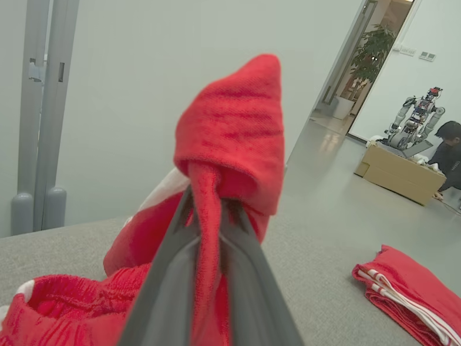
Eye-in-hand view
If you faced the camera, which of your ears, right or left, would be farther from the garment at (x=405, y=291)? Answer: Right
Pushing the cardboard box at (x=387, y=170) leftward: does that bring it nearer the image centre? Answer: Yes
